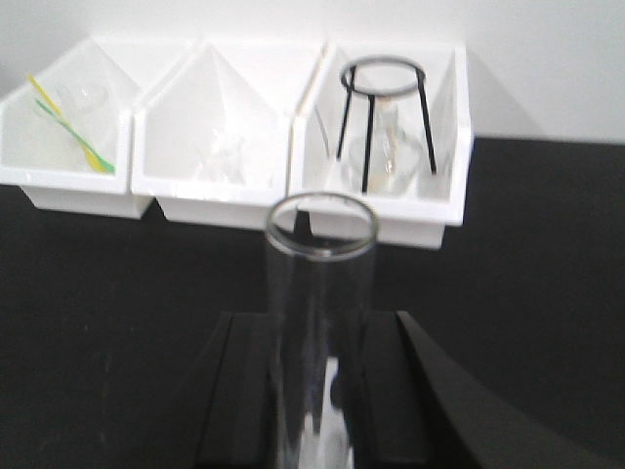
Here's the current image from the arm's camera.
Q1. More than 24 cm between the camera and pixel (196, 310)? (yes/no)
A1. yes

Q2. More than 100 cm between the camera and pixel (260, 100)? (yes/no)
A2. no

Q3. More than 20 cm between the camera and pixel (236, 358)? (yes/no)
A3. no

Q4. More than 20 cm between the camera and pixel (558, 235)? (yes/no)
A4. yes

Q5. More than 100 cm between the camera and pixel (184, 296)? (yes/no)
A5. no

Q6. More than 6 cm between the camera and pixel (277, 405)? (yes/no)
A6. yes

